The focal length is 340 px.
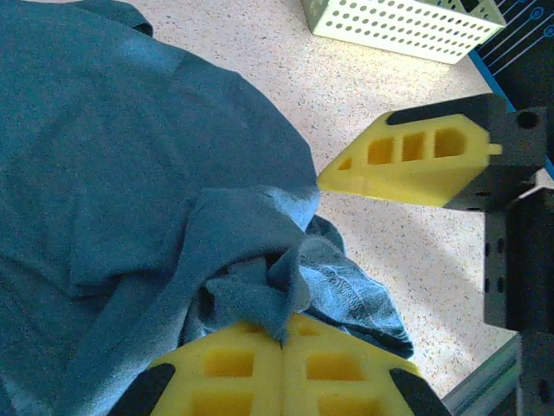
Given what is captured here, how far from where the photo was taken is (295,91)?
381 millimetres

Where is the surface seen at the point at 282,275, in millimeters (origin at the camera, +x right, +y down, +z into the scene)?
(2, 20, 100)

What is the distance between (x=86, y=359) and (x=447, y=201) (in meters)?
0.188

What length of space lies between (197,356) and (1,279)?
183 millimetres

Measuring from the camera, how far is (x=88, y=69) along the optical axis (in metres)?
0.229

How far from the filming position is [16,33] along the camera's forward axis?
0.221 meters

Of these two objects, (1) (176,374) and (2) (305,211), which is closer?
(1) (176,374)

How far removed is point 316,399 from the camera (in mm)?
56

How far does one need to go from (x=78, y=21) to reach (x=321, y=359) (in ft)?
0.940

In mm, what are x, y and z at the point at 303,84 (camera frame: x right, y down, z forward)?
(31, -143, 391)

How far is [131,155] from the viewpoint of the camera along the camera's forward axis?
0.761 feet

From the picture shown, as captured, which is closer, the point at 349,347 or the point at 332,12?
the point at 349,347

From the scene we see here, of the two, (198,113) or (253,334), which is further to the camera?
(198,113)

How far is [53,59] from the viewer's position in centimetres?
22.3

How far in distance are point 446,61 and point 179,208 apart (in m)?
0.504

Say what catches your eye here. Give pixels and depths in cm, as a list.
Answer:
- t-shirt [130,173]: 22.9 cm
- basket [407,26]: 44.1 cm

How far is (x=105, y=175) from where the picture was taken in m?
0.221

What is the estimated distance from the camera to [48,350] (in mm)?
184
